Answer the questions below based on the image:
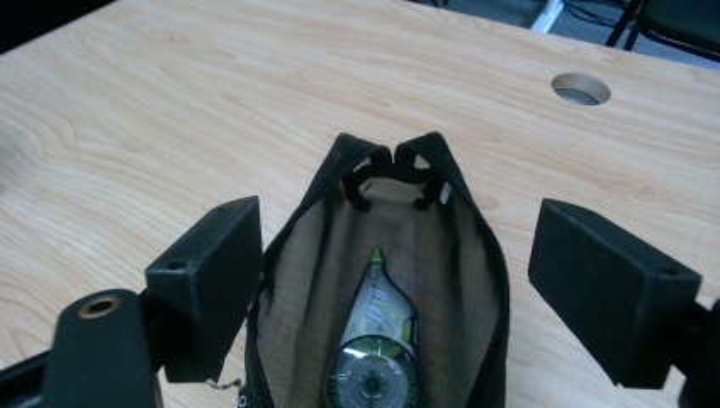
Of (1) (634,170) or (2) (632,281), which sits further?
(1) (634,170)

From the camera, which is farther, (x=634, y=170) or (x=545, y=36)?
(x=545, y=36)

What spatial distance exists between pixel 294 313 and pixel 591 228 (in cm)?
16.7

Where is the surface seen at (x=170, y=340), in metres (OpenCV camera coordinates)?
(-0.034, 0.025, 0.067)

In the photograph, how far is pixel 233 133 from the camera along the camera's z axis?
31.0 cm

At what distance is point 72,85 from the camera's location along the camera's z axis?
36.4cm

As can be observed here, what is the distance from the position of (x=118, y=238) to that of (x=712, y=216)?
0.395m

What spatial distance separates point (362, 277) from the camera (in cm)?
21.0

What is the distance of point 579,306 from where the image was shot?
81mm

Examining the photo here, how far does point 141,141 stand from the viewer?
0.307 m

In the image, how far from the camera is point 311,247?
0.231 m

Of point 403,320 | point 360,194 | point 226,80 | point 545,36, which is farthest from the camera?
point 545,36

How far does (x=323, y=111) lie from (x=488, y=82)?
15.5 cm

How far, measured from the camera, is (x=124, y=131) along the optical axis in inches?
12.46

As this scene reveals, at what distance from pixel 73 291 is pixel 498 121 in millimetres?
326

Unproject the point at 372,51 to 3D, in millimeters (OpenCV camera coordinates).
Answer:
(14, -157, 381)

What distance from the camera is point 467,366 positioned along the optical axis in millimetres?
189
